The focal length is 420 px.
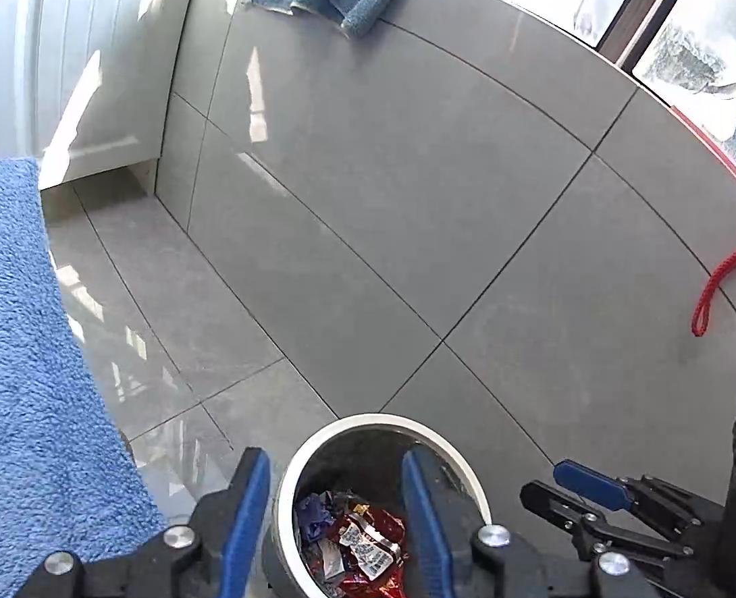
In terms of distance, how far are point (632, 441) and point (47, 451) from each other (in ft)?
1.702

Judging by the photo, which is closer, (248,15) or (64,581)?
(64,581)

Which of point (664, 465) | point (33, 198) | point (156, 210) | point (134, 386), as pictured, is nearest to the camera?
point (33, 198)

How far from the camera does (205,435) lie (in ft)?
2.031

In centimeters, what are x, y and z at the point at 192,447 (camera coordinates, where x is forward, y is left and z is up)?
(59.5, 28.3, -23.6)

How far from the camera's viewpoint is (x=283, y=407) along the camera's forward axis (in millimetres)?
715

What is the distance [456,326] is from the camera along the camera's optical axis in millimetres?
514

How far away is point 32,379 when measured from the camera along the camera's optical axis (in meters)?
0.140

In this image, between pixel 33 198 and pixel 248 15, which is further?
pixel 248 15

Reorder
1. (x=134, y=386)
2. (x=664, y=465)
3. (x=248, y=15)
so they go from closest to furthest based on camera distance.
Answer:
1. (x=664, y=465)
2. (x=248, y=15)
3. (x=134, y=386)

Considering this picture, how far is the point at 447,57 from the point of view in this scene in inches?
15.42

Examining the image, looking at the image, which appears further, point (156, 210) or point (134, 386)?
point (156, 210)

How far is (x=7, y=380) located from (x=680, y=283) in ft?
1.634

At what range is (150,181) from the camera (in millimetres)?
937

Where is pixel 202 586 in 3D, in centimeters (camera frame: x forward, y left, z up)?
(5.9, 3.0, -5.3)

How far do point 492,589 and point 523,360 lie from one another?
43.0 centimetres

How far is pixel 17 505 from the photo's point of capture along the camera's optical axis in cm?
10.5

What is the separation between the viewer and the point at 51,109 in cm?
56.6

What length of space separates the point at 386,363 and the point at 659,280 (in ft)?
1.318

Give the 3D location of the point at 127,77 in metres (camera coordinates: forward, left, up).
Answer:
(0.654, 0.471, 0.472)

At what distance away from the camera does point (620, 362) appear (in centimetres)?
37.7

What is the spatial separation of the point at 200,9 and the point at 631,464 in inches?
39.60

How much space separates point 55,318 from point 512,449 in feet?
1.728
